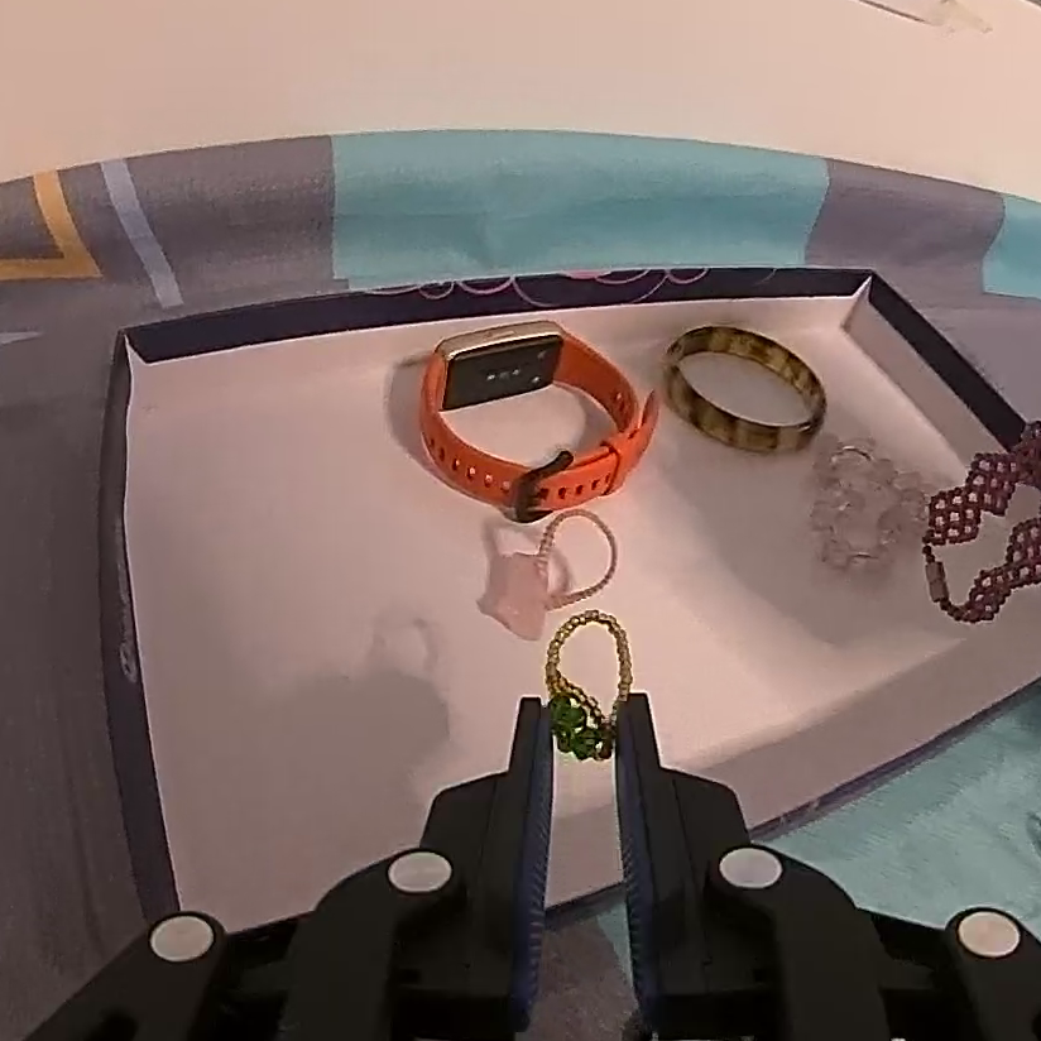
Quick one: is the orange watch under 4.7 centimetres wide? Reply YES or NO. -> NO
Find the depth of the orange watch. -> 23.2 centimetres
